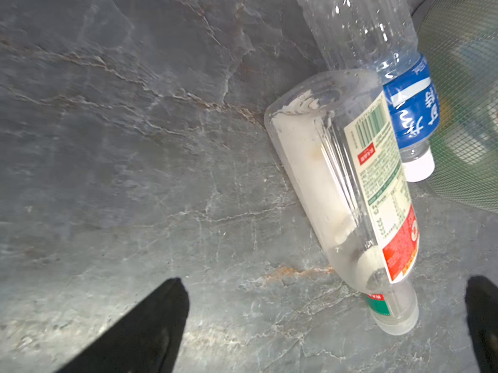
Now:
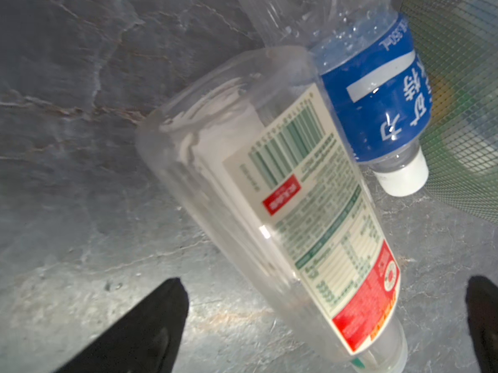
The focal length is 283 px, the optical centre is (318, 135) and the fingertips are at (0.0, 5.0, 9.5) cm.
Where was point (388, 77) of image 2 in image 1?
[414, 93]
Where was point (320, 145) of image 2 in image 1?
[384, 128]
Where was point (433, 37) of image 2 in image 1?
[438, 69]
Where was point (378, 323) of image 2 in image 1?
[407, 263]
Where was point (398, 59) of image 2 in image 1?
[421, 81]
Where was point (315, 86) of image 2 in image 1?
[383, 92]
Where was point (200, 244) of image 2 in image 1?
[276, 209]
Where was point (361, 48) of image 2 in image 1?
[400, 72]
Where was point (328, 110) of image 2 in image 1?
[387, 107]
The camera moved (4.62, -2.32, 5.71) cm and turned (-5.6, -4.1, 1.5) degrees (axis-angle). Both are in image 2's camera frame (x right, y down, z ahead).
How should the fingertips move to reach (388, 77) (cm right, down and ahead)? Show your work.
Match in image 1: (414, 93)
Lens distortion: small
Without the rotation = (414, 93) rotated by (5.6, 4.1, -1.5) degrees = (438, 60)
Parallax in x = 438 − 388 = 50 px
Pixels from centre = 438 − 318 = 120 px
Depth = (focal length × move right − pixels from centre × move ahead) ÷ parallax = (283 × 4.62 − 120 × 5.71) ÷ 50 = (1307.46 − 685.2) ÷ 50 = 622.26 ÷ 50 = 12.4 cm
Right of the camera ≈ 3.1 cm
Down from the camera ≈ -2.4 cm
Offset = (right, down, depth) − fingertips = (3.1, -2.4, 12.4) − (0.0, 5.0, 9.5) = (3.1, -7.4, 2.9) cm
Between the fingers? no
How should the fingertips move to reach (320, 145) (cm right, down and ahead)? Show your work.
Match in image 1: (384, 128)
Lens distortion: small
Without the rotation = (384, 128) rotated by (5.6, 4.1, -1.5) degrees = (406, 98)
Parallax in x = 406 − 320 = 86 px
Pixels from centre = 406 − 318 = 88 px
Depth = (focal length × move right − pixels from centre × move ahead) ÷ parallax = (283 × 4.62 − 88 × 5.71) ÷ 86 = (1307.46 − 502.48) ÷ 86 = 804.98 ÷ 86 = 9.4 cm
Right of the camera = (x − centre x) × depth ÷ focal length = (320 − 318) × 9.4 ÷ 283 = 0.1 cm
Down from the camera = (y − centre y) × depth ÷ focal length = (145 − 135) × 9.4 ÷ 283 = 0.3 cm
Offset = (right, down, depth) − fingertips = (0.1, 0.3, 9.4) − (0.0, 5.0, 9.5) = (0.1, -4.7, -0.1) cm
Between the fingers? no
